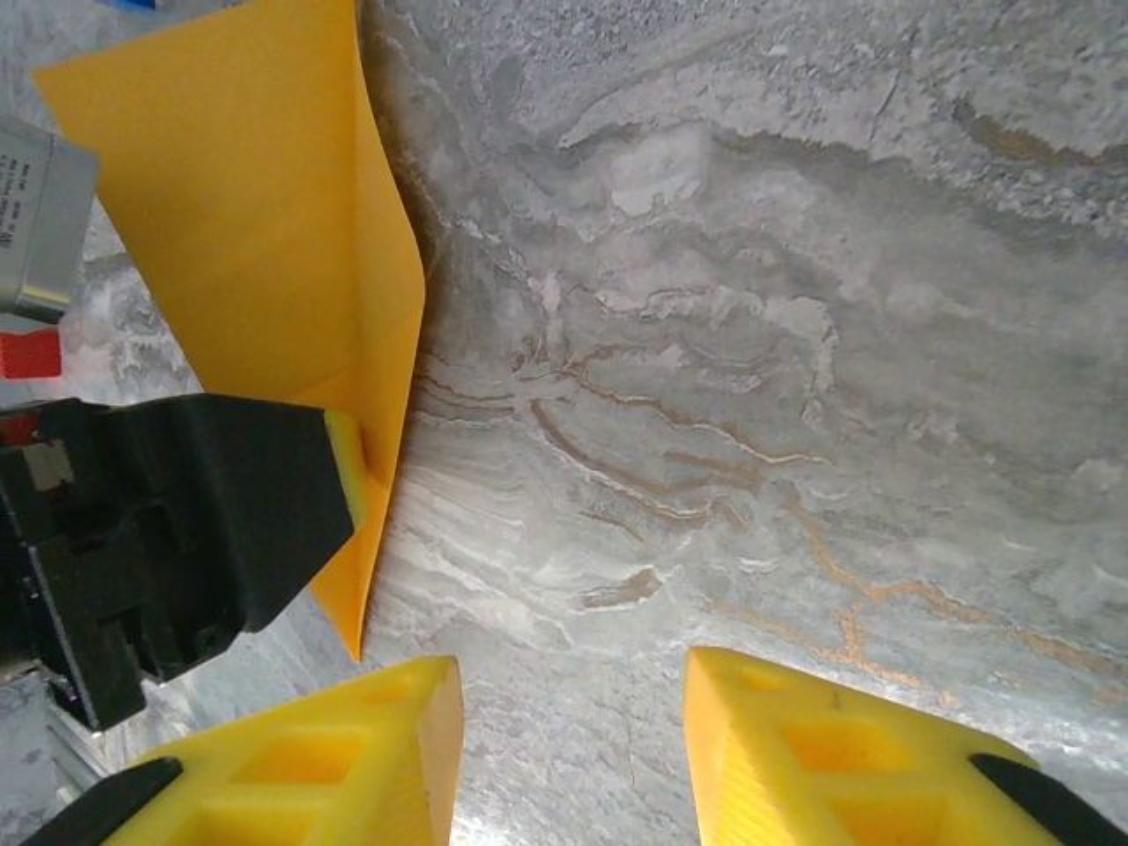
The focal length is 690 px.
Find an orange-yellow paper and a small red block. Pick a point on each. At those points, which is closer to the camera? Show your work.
Orange-yellow paper: at (249, 194), depth ≈ 20.0 cm
Small red block: at (29, 356), depth ≈ 42.8 cm
Compare the depths: 20.0 < 42.8
Answer: orange-yellow paper
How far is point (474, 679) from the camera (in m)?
0.200
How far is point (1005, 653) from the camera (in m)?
0.109
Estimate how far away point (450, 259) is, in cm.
18.4
